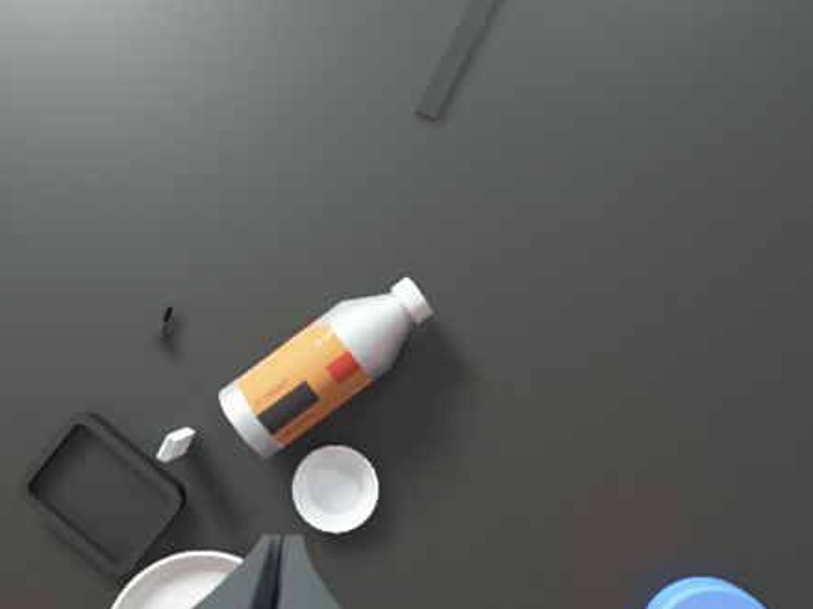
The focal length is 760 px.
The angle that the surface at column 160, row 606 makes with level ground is 0 deg.
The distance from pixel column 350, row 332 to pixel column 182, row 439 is 138mm.
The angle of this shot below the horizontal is 86 deg.
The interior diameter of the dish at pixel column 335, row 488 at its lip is 57mm.
